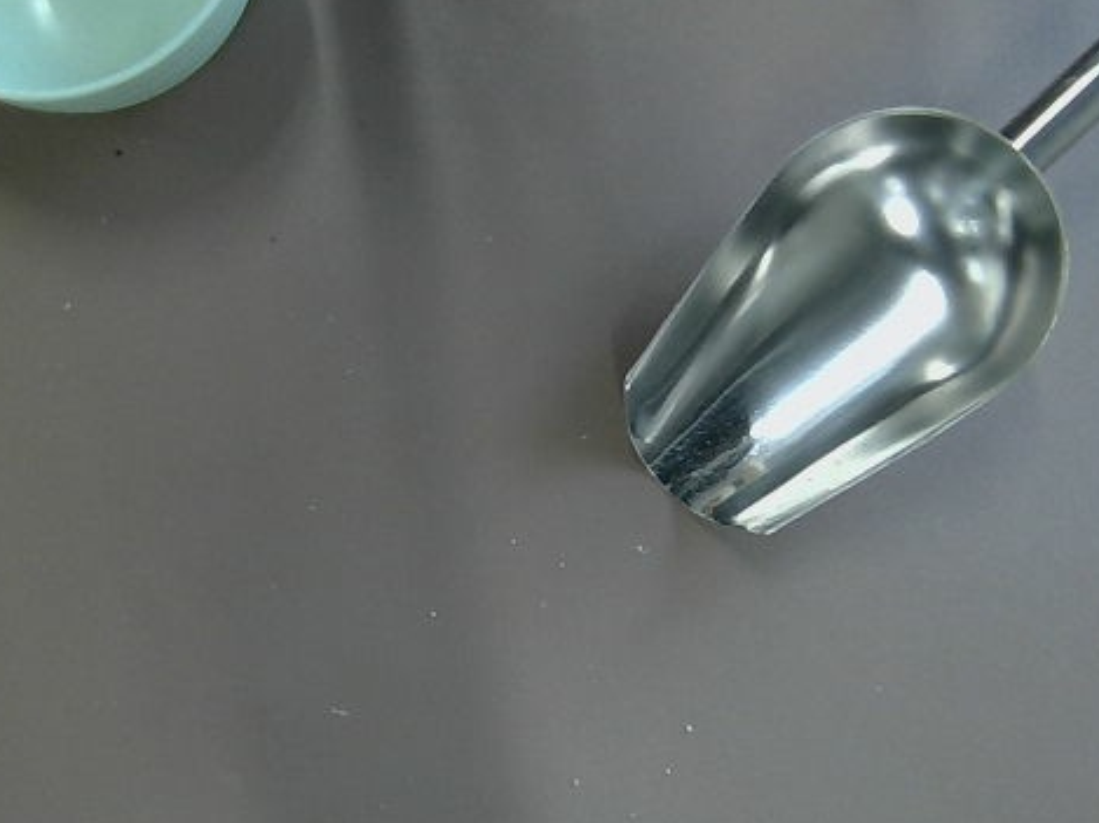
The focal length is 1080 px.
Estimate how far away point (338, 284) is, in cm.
38.4
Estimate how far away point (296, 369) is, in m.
0.383
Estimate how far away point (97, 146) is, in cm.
39.2
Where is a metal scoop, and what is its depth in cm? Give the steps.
Pixel: (886, 287)
Opposite edges: (858, 119), (1062, 285)
Size in pixels = √((1062 − 858)² + (285 − 119)²) = 263 px
True size ≈ 8.0 cm
Depth = focal length × true size ÷ size in pixels = 1080 × 8.0 ÷ 263 = 32.9 cm
